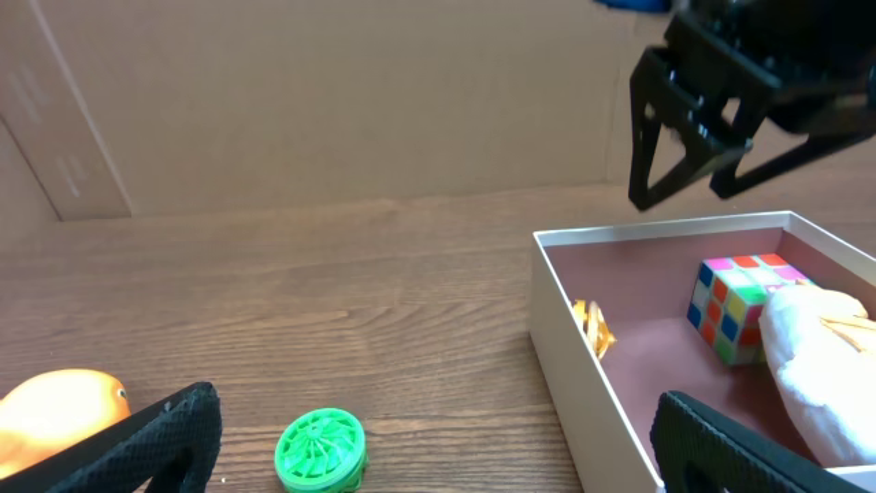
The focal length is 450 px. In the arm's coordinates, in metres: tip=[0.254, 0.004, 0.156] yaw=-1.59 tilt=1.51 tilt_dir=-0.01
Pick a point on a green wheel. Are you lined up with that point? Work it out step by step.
Green wheel: at (320, 458)
Spot straight below the gripper: below the image
Offset right in the image: about -0.074 m
Offset up in the image: about 0.091 m
Image right, in the arm's axes = (cos(yaw), sin(yaw)) = (cos(-1.59), sin(-1.59)) = (-0.019, -1.000)
Image up, in the arm's axes = (-sin(yaw), cos(yaw)) = (1.000, -0.019)
Move = offset right * image right + offset up * image up = -0.074 * (-0.019, -1.000) + 0.091 * (1.000, -0.019) = (0.092, 0.072) m
Goal = tip + move = (0.254, 0.004) + (0.092, 0.072) = (0.346, 0.076) m
Length of the move = sqrt(0.092^2 + 0.072^2) = 0.117 m
Lined up (within 0.02 m)? 0.117 >= 0.02, so no
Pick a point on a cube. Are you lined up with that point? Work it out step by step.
Cube: at (737, 280)
Spot straight below the gripper: below the image
Offset right in the image: about 0.203 m
Offset up in the image: about 0.192 m
Image right, in the arm's axes = (cos(yaw), sin(yaw)) = (cos(-1.59), sin(-1.59)) = (-0.019, -1.000)
Image up, in the arm's axes = (-sin(yaw), cos(yaw)) = (1.000, -0.019)
Move = offset right * image right + offset up * image up = 0.203 * (-0.019, -1.000) + 0.192 * (1.000, -0.019) = (0.188, -0.207) m
Goal = tip + move = (0.254, 0.004) + (0.188, -0.207) = (0.442, -0.203) m
Length of the move = sqrt(0.188^2 + (-0.207)^2) = 0.280 m
Lined up (within 0.02 m)? 0.280 >= 0.02, so no
